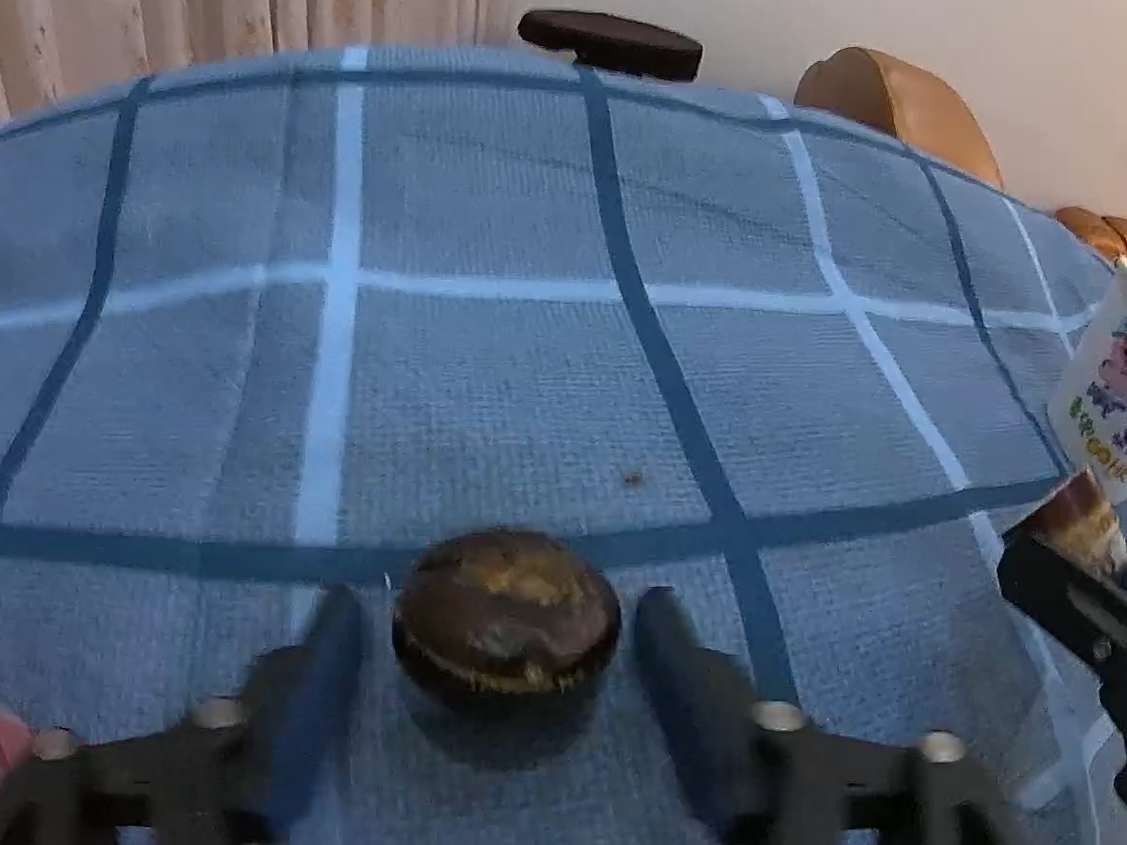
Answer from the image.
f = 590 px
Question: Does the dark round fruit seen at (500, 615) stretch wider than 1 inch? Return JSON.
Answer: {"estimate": true}

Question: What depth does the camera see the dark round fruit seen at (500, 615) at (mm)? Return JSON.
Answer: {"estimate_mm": 101}

